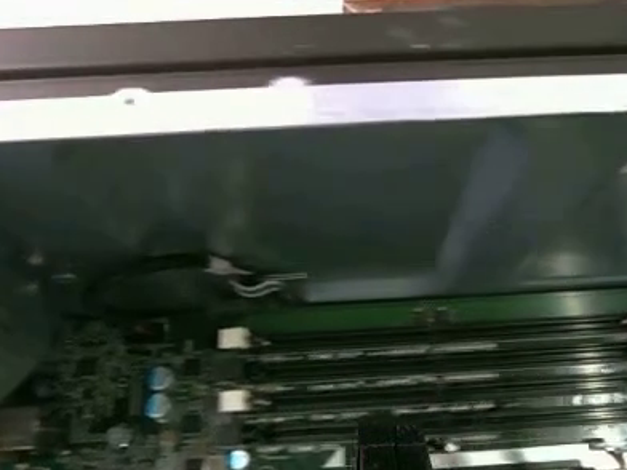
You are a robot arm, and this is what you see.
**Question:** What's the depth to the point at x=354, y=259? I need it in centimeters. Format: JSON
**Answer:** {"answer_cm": 20}

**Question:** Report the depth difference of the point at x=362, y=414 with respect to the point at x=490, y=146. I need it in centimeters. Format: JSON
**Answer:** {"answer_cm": 9}

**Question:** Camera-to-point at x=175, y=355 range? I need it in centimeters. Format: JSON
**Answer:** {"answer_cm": 23}

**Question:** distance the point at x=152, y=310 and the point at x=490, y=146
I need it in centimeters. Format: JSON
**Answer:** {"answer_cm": 15}

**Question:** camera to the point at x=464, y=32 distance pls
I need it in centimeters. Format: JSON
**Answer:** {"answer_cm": 9}

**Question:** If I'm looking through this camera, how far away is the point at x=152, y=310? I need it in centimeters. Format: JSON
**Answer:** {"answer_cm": 23}

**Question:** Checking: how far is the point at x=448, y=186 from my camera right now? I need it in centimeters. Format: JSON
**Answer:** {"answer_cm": 14}

